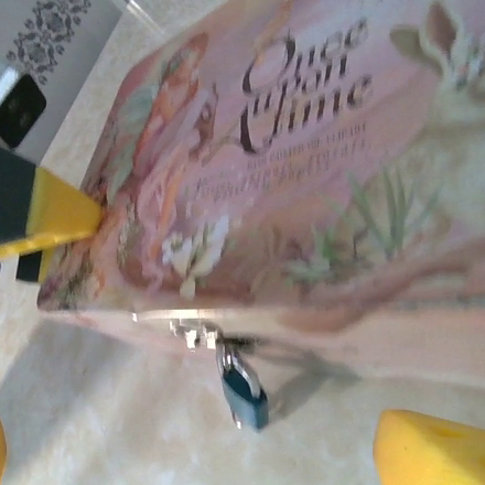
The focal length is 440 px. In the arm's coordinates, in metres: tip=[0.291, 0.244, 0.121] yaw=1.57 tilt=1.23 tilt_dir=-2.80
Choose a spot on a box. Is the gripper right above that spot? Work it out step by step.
Box: at (330, 165)
Where the gripper would land: (261, 454)
Offset right in the picture ≈ 0.038 m
Offset up in the picture ≈ 0.076 m
Picture right, in the arm's axes = (cos(yaw), sin(yaw)) = (cos(1.57), sin(1.57)) = (0.001, 1.000)
Picture up, in the arm's axes = (-sin(yaw), cos(yaw)) = (-1.000, 0.001)
Move = offset right × picture right + offset up × picture up = 0.038 × (0.001, 1.000) + 0.076 × (-1.000, 0.001) = (-0.076, 0.038) m
Target = tip + move = (0.291, 0.244) + (-0.076, 0.038) = (0.215, 0.282) m
Distance to move = √((-0.076)² + 0.038²) = 0.085 m
Lined up (within 0.02 m)? 0.085 ≥ 0.02, so no
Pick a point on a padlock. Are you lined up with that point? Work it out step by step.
Padlock: at (245, 397)
Where the gripper would land: (261, 454)
Offset right in the picture ≈ -0.037 m
Offset up in the picture ≈ 0.037 m
Picture right, in the arm's axes = (cos(yaw), sin(yaw)) = (cos(1.57), sin(1.57)) = (0.001, 1.000)
Picture up, in the arm's axes = (-sin(yaw), cos(yaw)) = (-1.000, 0.001)
Move = offset right × picture right + offset up × picture up = -0.037 × (0.001, 1.000) + 0.037 × (-1.000, 0.001) = (-0.037, -0.037) m
Target = tip + move = (0.291, 0.244) + (-0.037, -0.037) = (0.254, 0.207) m
Distance to move = √((-0.037)² + (-0.037)²) = 0.052 m
Lined up (within 0.02 m)? 0.052 ≥ 0.02, so no
